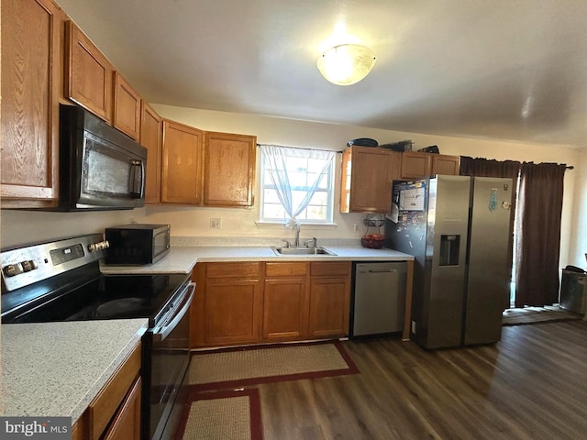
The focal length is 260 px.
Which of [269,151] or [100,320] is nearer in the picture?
[100,320]

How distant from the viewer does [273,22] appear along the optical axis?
1.50 meters

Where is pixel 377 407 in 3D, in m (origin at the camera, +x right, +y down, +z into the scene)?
(0.59, 1.31, 1.84)

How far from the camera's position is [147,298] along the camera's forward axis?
1403 mm

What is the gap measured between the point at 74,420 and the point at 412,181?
3.01m

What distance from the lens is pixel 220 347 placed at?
2.48 m

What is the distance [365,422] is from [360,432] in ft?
0.30

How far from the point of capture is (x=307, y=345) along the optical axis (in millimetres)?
2627

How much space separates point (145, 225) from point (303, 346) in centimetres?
182

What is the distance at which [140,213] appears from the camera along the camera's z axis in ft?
9.03

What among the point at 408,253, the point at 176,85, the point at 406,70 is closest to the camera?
the point at 406,70

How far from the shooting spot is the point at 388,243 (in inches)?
129

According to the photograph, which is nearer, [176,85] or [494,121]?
[176,85]

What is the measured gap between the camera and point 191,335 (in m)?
2.38

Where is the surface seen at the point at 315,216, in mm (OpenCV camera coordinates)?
(269, -40, 3293)

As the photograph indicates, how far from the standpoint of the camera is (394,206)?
3.10 meters

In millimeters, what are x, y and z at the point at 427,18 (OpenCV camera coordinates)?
(725, -1087, 1426)

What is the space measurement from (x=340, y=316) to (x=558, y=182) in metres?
3.80

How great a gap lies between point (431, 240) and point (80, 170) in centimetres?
270

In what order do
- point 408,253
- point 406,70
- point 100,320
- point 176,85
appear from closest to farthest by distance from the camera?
1. point 100,320
2. point 406,70
3. point 176,85
4. point 408,253

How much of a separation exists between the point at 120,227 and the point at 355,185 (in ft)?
7.51

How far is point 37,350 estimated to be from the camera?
863mm
